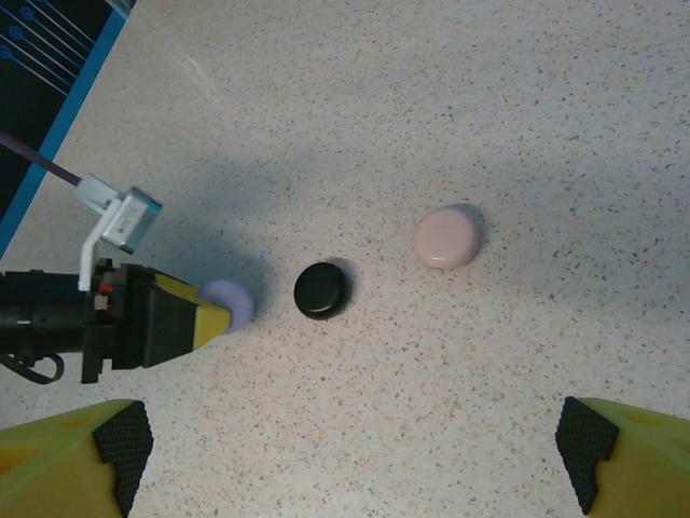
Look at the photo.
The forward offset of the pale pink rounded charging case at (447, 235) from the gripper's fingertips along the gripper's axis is 226 millimetres.
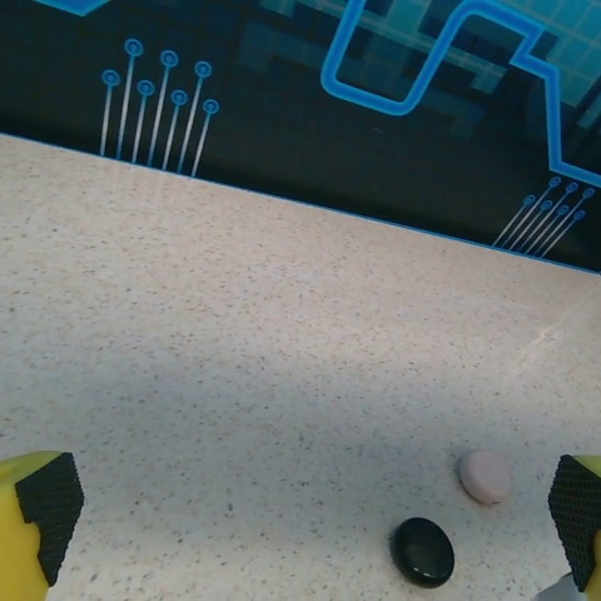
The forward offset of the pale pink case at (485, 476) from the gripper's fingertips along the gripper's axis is 248 millimetres.
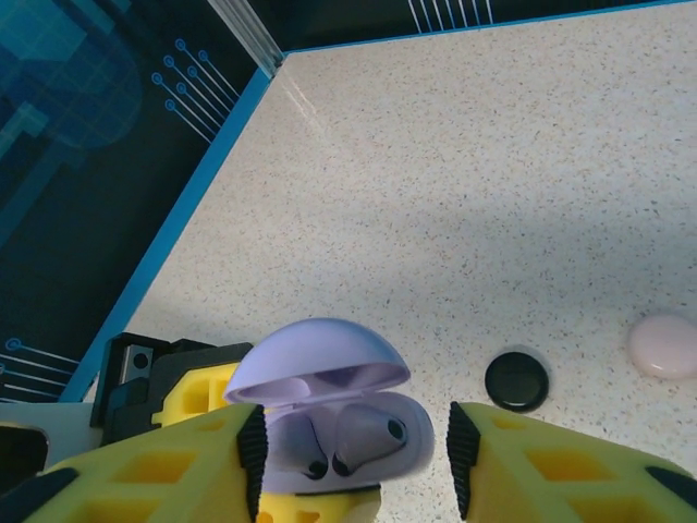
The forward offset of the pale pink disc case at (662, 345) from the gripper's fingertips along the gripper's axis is 180 millimetres.
